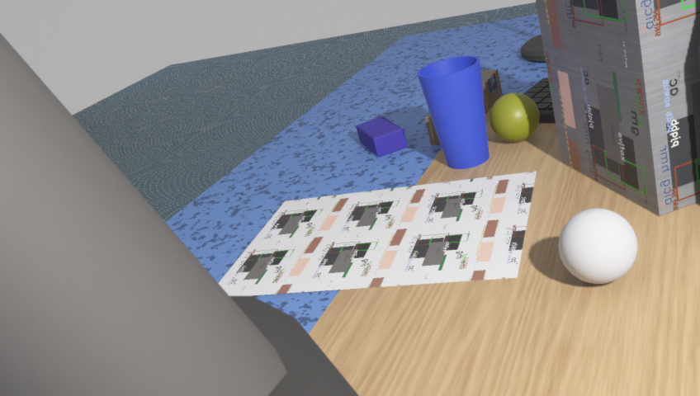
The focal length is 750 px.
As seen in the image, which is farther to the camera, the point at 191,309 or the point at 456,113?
the point at 456,113

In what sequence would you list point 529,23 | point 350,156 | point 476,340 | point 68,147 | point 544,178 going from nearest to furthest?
point 68,147 < point 476,340 < point 544,178 < point 350,156 < point 529,23

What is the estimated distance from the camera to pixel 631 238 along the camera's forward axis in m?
0.543

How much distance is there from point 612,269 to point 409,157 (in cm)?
41.4

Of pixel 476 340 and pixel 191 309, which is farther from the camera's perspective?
pixel 476 340

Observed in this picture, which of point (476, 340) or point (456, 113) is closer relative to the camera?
point (476, 340)

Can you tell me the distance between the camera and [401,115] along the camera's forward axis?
3.579 feet

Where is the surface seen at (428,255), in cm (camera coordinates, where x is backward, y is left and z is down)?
(-68.0, -7.1, 5.2)

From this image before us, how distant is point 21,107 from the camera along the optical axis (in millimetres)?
195

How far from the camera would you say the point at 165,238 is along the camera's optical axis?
0.748ft

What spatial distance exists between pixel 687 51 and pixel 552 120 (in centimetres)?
30.7

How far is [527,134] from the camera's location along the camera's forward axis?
853 mm

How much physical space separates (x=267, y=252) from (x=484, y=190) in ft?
0.768

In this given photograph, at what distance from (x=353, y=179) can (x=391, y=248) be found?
0.692ft

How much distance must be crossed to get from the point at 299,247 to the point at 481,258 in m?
0.204

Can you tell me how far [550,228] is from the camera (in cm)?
66.7

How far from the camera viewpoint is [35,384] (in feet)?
0.645

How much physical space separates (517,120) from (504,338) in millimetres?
366

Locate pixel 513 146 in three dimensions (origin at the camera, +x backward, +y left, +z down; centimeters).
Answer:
(-86.6, -18.9, -6.0)

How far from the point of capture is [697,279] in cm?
54.2

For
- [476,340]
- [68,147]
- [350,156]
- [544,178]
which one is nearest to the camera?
[68,147]

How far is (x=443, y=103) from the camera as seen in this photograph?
807 millimetres

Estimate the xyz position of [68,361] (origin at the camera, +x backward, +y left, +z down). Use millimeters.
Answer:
(-197, 75, 43)
